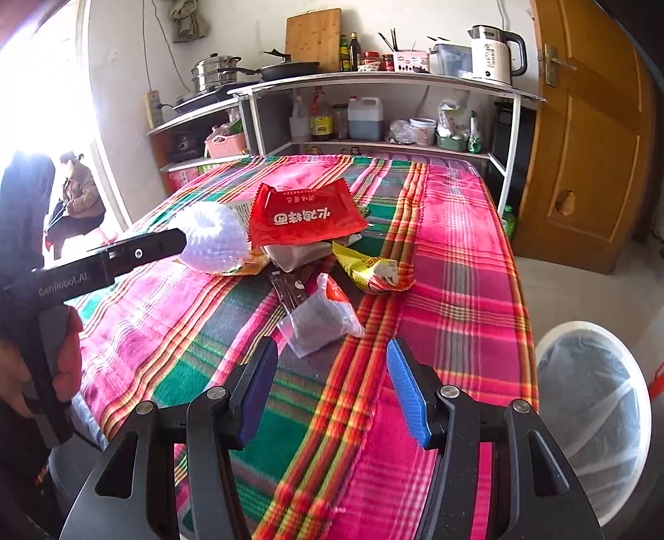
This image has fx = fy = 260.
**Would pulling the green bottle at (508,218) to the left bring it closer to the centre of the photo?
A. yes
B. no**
A.

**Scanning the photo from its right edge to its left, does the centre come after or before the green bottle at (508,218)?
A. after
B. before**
A.

